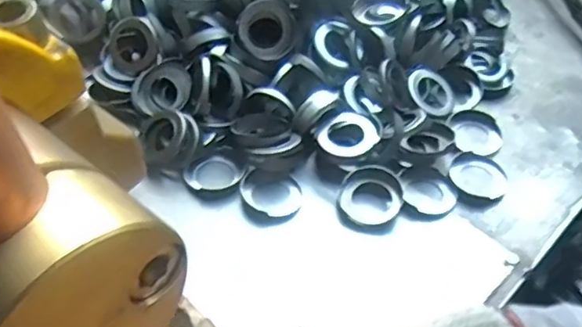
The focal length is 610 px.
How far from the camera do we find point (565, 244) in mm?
663

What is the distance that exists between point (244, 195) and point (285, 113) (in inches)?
3.53

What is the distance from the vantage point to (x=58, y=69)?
6.12 inches

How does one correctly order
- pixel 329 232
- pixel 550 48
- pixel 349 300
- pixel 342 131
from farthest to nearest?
pixel 550 48 → pixel 342 131 → pixel 329 232 → pixel 349 300

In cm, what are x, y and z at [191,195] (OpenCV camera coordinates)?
(-8.5, 2.7, 52.4)

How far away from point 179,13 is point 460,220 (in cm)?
33.1

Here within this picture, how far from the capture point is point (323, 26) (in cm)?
60.1

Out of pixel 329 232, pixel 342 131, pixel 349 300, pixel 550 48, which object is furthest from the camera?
pixel 550 48

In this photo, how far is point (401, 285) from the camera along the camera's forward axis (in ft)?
1.60

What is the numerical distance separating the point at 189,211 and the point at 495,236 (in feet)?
0.86

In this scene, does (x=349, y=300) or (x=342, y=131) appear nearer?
(x=349, y=300)

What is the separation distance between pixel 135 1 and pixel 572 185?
46.0cm

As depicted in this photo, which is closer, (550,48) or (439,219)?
(439,219)

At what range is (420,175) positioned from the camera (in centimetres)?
56.5

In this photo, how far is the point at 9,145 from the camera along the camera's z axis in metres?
0.11

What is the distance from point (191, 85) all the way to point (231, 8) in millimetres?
88

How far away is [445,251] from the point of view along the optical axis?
513mm

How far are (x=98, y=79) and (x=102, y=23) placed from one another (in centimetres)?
6.6

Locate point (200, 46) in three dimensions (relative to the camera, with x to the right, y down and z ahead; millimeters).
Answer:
(-87, -112, 585)

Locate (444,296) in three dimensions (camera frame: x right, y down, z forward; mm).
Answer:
(121, 106, 484)

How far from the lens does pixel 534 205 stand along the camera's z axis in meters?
0.55

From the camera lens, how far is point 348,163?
1.825 feet

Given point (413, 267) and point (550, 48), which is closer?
point (413, 267)
